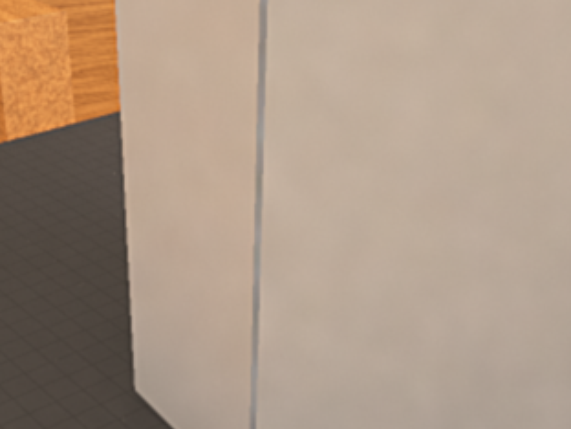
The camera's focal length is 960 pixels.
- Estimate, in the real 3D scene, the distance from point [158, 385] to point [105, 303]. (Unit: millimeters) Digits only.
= 238
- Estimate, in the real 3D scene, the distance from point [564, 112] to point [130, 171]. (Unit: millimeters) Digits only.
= 395
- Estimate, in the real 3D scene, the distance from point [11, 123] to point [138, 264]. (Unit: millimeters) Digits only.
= 1802
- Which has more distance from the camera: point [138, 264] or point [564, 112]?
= point [138, 264]
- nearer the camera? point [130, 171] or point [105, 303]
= point [130, 171]
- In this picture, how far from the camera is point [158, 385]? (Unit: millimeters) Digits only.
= 956
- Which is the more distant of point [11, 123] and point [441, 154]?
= point [11, 123]
